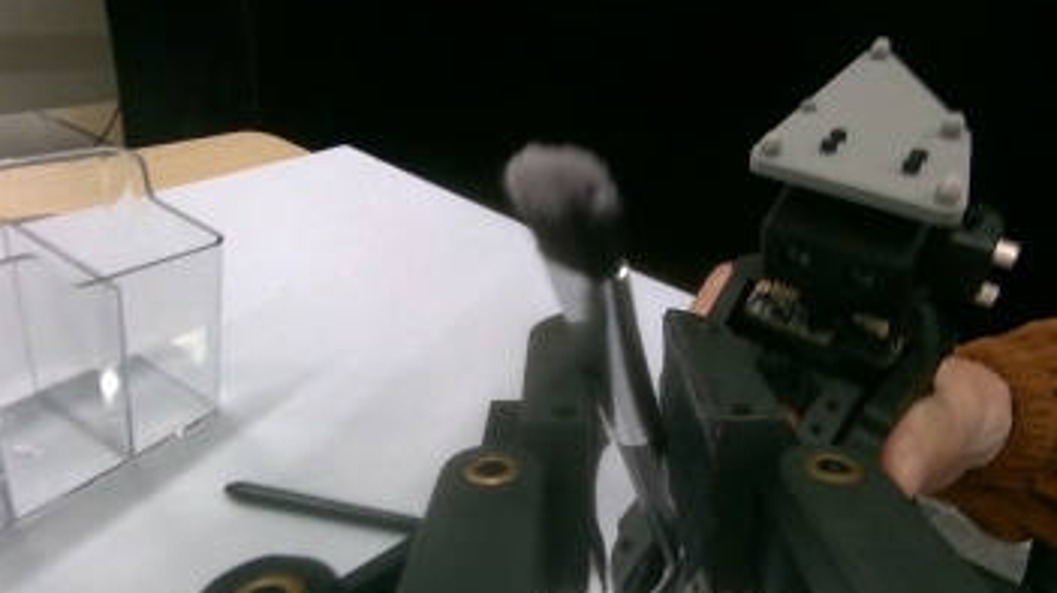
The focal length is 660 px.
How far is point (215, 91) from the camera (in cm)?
129.2
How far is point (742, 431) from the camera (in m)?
0.072
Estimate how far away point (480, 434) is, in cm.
32.1
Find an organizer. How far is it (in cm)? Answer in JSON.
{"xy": [73, 296], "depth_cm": 19.9}
